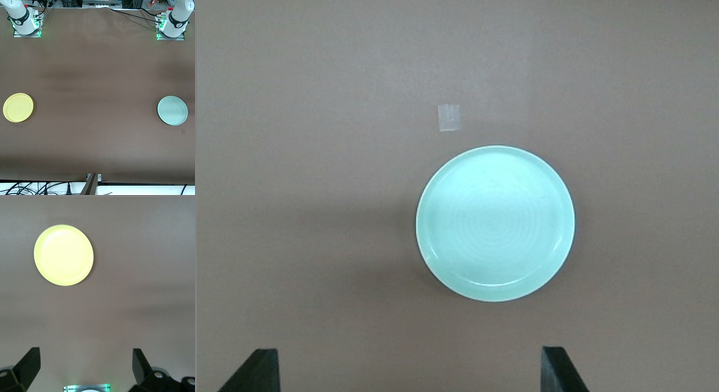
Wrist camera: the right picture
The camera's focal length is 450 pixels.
I need to know if the surface at column 227, row 175 is closer than 1000 mm to the camera. Reply YES or NO.
YES
Please report the distance between the lens and the green plate at pixel column 495, row 223.
~532 mm
Please give distance of the green plate at pixel column 495, row 223 from the surface at column 431, row 98.
~165 mm
By what amount is the surface at column 431, row 98 deeper than the surface at column 555, row 367?
~375 mm
